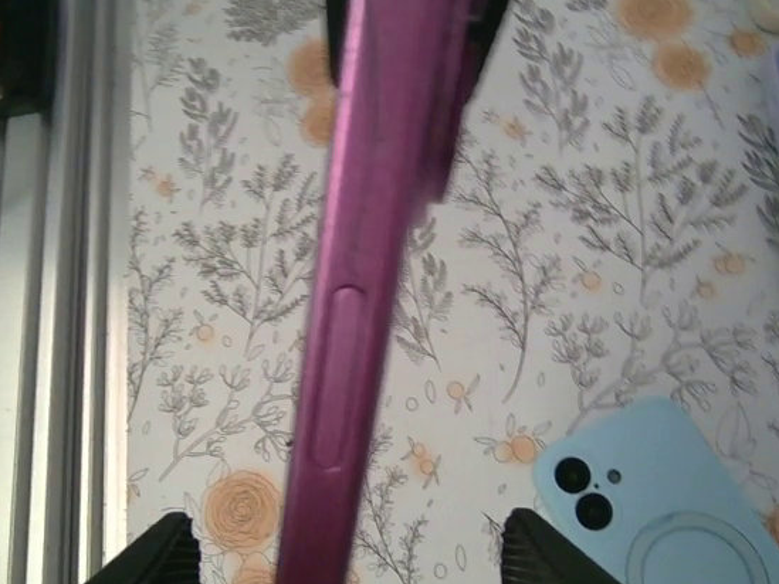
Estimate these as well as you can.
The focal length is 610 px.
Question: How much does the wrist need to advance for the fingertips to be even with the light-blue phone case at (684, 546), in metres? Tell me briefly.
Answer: About 0.128 metres, forward only.

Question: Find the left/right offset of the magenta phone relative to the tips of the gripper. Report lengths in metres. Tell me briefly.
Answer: 0.005 metres right, approximately.

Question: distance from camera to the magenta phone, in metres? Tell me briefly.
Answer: Maybe 0.049 metres.

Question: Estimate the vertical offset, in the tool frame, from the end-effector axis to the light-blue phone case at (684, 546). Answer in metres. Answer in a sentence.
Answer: Go 0.123 metres down.

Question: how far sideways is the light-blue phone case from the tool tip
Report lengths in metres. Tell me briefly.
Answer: Just about 0.141 metres right.

